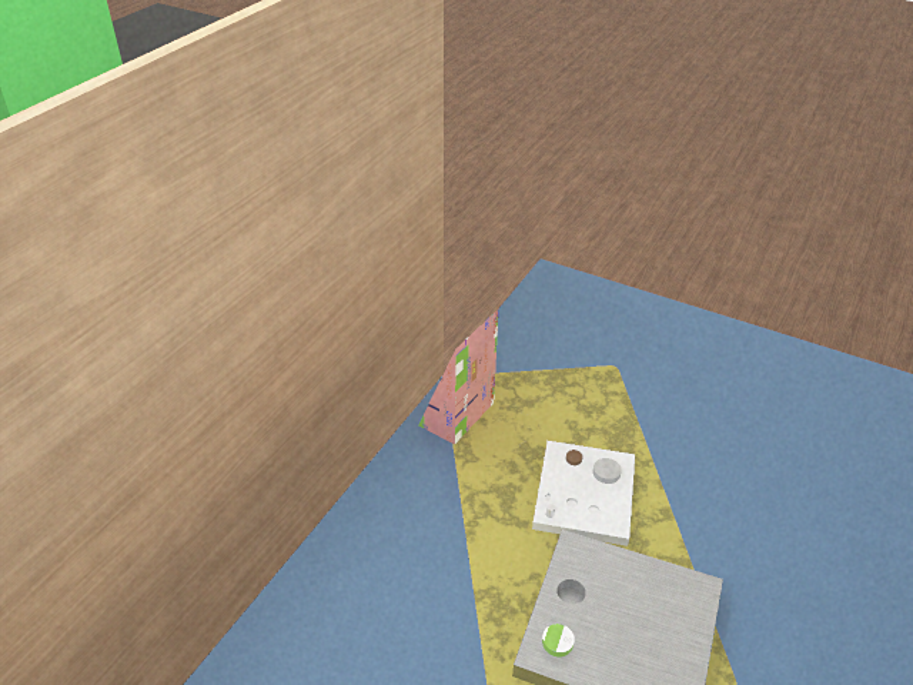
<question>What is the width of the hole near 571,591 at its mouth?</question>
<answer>3.5 cm</answer>
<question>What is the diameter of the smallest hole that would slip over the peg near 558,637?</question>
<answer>3.6 cm</answer>
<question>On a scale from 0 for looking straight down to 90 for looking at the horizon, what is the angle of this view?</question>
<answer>50 degrees</answer>
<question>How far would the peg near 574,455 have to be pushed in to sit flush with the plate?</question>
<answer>0.7 cm</answer>
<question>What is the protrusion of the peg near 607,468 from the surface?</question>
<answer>1.0 cm</answer>
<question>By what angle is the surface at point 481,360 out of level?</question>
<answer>90 degrees</answer>
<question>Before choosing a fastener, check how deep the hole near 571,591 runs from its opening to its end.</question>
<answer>1.7 cm</answer>
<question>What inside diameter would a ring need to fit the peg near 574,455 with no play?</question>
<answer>2.3 cm</answer>
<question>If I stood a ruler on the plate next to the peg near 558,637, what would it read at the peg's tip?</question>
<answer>1.0 cm</answer>
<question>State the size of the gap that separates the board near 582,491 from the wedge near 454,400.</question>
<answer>11.3 cm</answer>
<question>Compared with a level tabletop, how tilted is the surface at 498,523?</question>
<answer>0 degrees</answer>
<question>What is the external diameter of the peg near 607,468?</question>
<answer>3.8 cm</answer>
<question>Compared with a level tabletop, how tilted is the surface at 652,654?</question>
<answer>0 degrees</answer>
